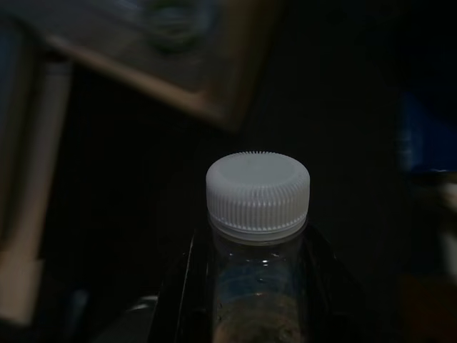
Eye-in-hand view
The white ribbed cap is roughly 1 inch across.
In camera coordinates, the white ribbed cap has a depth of 3 inches.
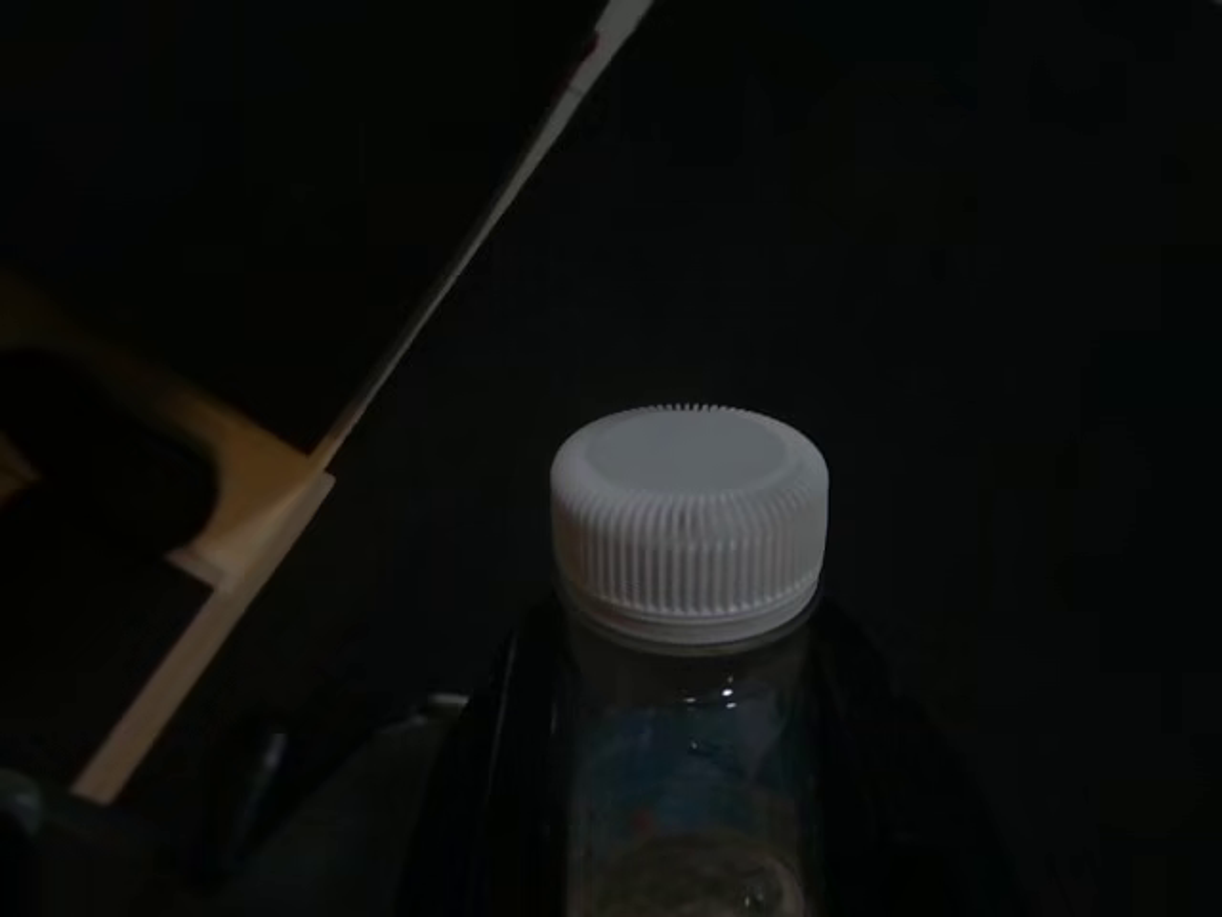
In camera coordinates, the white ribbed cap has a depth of 3 inches.
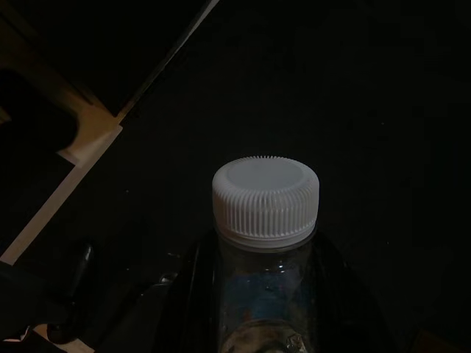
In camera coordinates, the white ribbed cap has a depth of 3 inches.
